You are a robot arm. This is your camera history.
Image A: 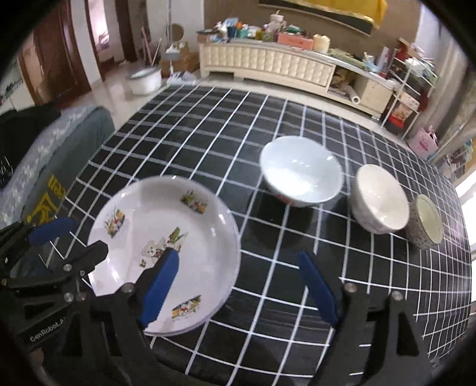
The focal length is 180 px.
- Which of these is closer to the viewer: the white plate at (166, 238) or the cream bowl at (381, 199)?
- The white plate, I think.
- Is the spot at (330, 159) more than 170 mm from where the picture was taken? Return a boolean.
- true
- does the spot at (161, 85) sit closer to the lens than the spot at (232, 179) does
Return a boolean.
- false
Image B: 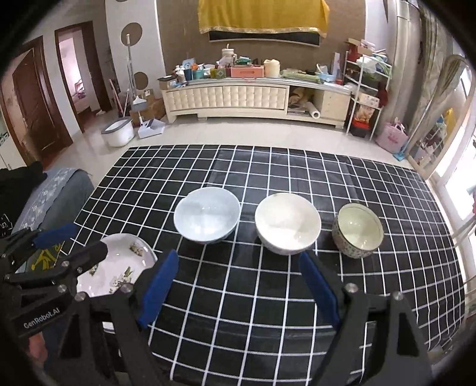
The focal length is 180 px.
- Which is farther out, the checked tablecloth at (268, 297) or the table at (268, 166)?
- The more distant is the table.
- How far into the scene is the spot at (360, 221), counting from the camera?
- It's 306 mm away.
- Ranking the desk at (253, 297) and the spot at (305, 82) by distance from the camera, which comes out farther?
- That's the spot at (305, 82).
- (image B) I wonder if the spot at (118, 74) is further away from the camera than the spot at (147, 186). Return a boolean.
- true
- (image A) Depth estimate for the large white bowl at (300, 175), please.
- Roughly 260 mm from the viewpoint.
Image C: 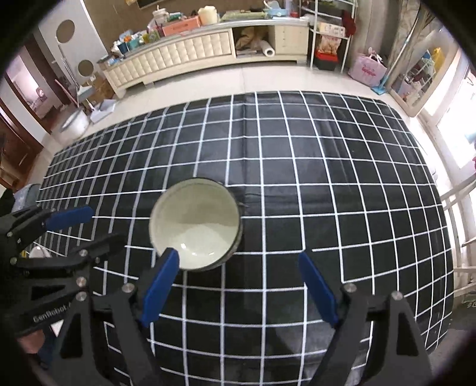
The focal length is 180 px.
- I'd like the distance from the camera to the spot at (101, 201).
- I'd say 282 mm.
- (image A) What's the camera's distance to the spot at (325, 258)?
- The depth is 214 mm.
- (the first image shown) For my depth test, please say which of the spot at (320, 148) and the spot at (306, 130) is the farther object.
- The spot at (306, 130) is more distant.
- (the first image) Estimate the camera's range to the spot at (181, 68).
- Approximately 1317 mm.
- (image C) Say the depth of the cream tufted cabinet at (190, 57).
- Roughly 1054 mm.
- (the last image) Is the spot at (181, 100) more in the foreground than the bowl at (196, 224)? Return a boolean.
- false
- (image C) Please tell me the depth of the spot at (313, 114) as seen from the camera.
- Close to 303 mm.
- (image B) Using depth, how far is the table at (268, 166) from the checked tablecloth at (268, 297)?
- About 315 mm.
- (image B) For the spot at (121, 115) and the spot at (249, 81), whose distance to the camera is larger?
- It would be the spot at (121, 115).
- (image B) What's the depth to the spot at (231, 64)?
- That's 1213 mm.
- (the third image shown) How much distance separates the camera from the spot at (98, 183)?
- I'd estimate 302 mm.
